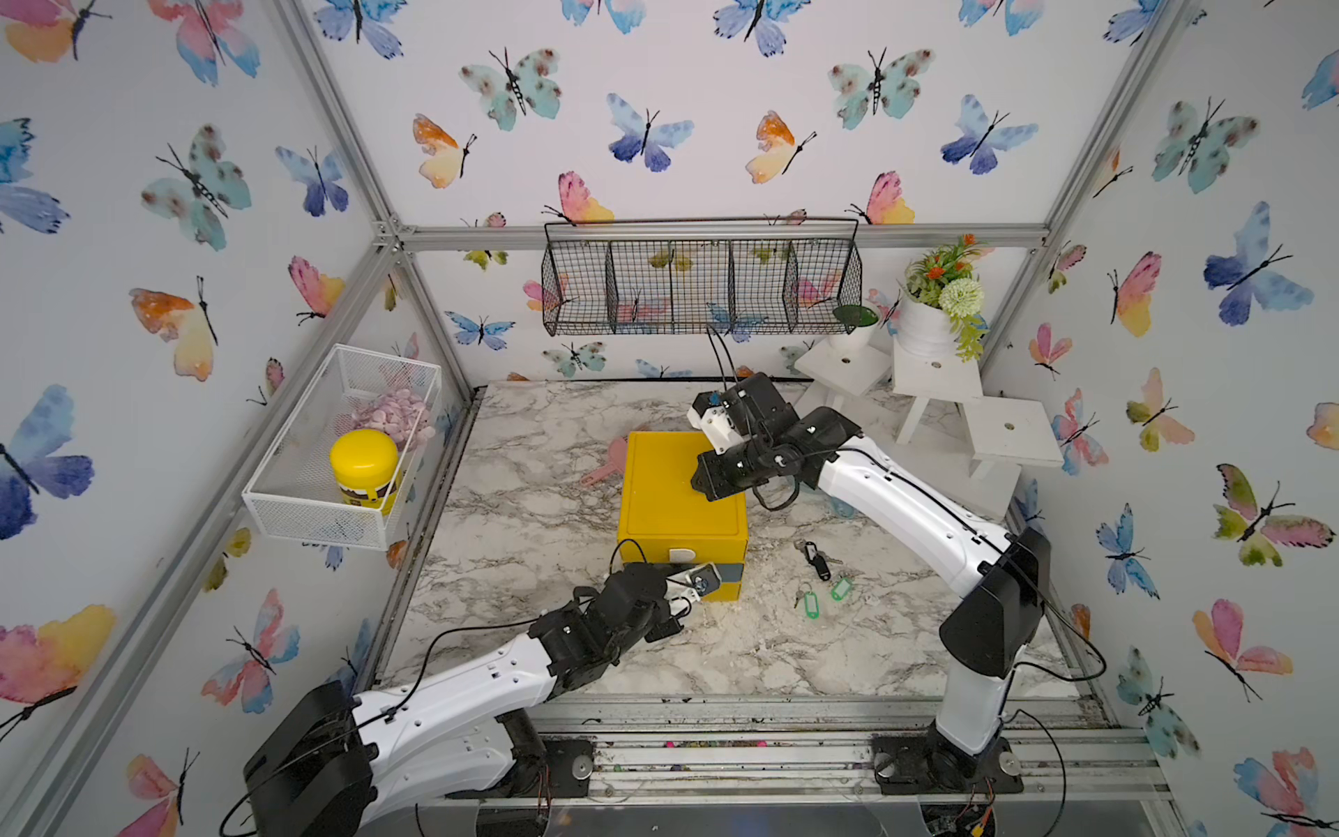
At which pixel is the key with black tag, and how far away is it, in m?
(821, 562), 0.960 m
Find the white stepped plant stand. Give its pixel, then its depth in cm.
(919, 379), 94.0 cm
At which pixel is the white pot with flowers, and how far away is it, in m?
(941, 312), 0.866 m
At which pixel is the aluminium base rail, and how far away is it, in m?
(647, 751), 0.778 m
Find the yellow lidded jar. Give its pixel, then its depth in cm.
(365, 464), 64.2 cm
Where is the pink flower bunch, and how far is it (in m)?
(402, 414), 0.704 m
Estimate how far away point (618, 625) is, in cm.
60.5
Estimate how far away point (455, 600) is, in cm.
91.9
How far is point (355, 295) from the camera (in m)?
0.829
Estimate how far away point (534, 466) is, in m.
1.099
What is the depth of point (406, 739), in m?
0.445
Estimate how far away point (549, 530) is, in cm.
100.9
